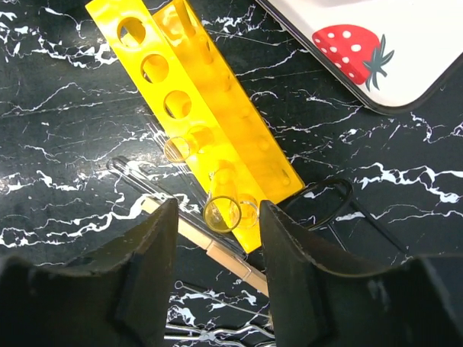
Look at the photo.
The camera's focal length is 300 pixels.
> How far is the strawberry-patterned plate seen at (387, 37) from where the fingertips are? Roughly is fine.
27 cm
